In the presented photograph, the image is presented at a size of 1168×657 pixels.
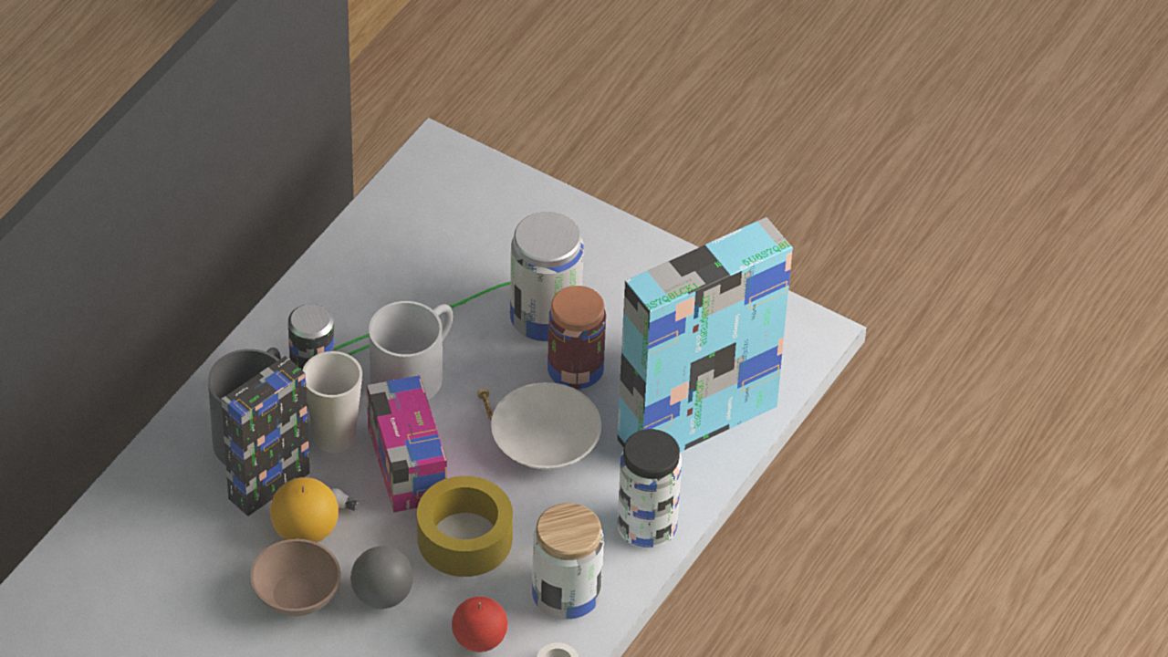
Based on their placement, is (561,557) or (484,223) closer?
(561,557)

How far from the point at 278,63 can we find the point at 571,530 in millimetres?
788

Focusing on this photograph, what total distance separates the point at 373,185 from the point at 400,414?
44.1 cm

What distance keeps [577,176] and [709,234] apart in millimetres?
227

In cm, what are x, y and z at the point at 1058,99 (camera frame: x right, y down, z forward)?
(72.6, -35.0, 614.4)

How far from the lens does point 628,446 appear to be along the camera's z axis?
4526 millimetres

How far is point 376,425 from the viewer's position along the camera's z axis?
15.231 ft

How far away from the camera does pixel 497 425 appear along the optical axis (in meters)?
4.69

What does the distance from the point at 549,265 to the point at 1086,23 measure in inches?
70.81

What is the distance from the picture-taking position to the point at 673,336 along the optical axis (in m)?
4.53

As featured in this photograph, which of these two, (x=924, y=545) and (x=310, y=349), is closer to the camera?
(x=310, y=349)

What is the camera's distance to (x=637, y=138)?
607.0 cm

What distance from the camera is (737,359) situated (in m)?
4.63

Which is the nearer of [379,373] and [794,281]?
[379,373]

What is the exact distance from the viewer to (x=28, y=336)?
463.7 cm

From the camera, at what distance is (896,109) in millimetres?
6123

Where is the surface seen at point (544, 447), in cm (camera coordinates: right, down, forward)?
(-4.7, 14.0, 470.1)
